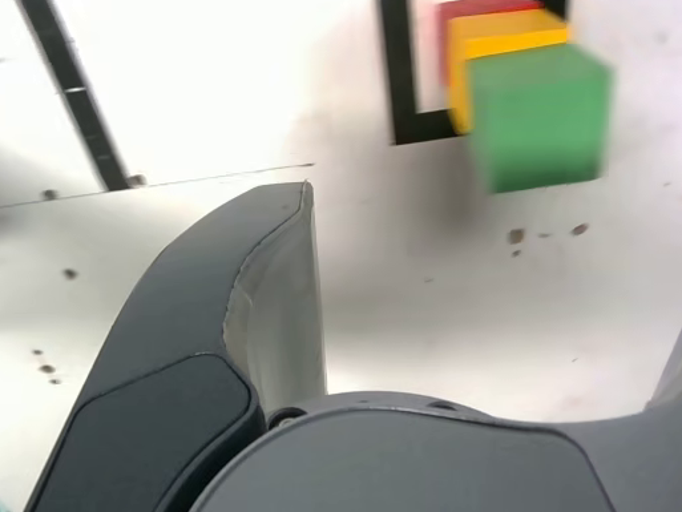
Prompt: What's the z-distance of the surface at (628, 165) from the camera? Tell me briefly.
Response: Estimated at 32.0 cm.

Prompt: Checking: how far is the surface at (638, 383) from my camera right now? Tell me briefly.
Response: Looks like 43.6 cm.

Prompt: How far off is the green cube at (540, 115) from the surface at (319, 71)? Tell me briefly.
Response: roughly 15.0 cm

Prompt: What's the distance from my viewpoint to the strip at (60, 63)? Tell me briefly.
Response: 28.2 cm from the camera.

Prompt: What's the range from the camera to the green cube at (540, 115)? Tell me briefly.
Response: 17.0 cm from the camera.

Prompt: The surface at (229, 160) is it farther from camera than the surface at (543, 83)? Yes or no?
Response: Yes

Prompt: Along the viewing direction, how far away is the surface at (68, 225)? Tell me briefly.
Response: Its depth is about 34.7 cm.

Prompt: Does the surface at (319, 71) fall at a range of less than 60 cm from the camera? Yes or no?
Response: Yes

